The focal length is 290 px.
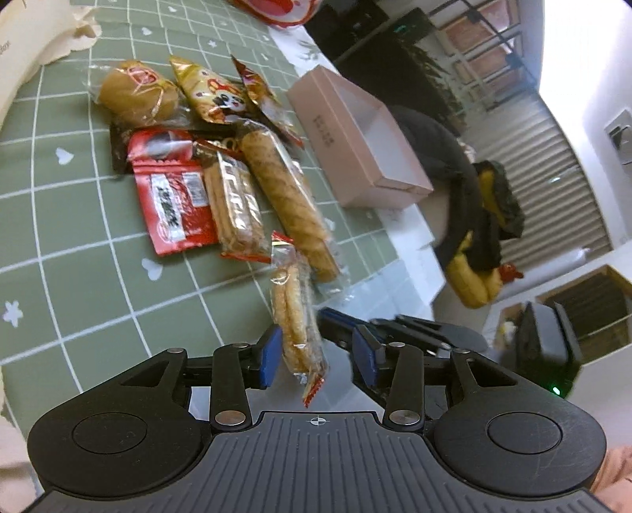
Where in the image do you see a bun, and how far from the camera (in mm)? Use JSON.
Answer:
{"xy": [134, 94], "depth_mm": 163}

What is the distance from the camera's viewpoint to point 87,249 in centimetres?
13.9

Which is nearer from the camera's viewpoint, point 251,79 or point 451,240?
point 251,79

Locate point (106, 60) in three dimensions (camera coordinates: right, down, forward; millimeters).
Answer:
(-201, -193, 177)

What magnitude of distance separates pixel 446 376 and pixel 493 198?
2334 millimetres

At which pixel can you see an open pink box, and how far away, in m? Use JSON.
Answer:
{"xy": [328, 130], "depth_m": 0.342}

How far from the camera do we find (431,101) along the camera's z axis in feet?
5.807

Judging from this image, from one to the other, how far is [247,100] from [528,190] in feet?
15.315

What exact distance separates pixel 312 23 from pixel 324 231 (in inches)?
97.62

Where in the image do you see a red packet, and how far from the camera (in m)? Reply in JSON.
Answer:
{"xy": [173, 198], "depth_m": 0.188}

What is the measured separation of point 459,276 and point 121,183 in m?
2.015

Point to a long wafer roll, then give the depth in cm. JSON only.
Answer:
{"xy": [284, 190], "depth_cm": 24.4}

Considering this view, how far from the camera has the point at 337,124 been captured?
1.095 feet

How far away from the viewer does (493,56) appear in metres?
2.415

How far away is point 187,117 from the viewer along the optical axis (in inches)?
8.44

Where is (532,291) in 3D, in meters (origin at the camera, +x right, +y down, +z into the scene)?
(3.131, 0.414, 3.422)

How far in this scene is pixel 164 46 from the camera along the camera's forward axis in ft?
0.781

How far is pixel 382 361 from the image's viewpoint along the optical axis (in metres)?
0.093

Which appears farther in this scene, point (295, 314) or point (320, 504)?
point (295, 314)

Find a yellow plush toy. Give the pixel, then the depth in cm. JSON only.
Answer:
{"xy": [470, 279], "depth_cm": 185.4}

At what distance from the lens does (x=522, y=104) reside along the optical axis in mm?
3187

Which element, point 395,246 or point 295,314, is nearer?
point 295,314
